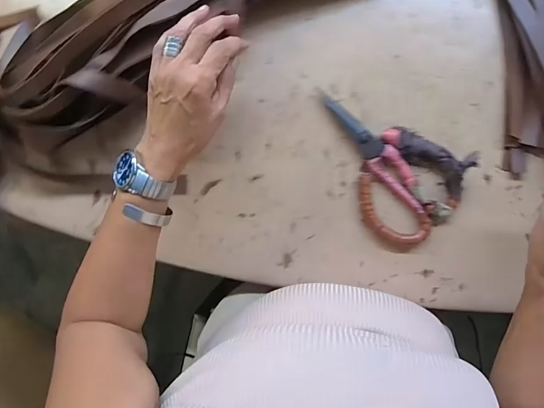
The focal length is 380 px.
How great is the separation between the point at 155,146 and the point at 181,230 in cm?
14.1

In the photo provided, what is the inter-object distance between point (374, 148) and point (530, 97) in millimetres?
182

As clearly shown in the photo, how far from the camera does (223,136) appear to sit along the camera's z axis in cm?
39.2

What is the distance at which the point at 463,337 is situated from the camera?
45.1cm

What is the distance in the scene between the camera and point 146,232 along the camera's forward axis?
0.318m

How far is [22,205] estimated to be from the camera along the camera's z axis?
0.437 meters

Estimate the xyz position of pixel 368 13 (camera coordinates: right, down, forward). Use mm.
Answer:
(102, -195, 350)

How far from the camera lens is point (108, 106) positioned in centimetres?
36.3

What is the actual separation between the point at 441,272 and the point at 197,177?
0.925ft

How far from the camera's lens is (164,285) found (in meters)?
1.149

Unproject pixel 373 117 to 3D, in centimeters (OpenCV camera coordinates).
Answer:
(10.3, -8.5, 36.7)

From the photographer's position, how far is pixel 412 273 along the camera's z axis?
15.04 inches

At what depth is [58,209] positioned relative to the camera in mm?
427

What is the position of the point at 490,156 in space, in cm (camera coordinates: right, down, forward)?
(22.9, -4.3, 35.2)

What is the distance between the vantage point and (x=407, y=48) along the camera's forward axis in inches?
13.86
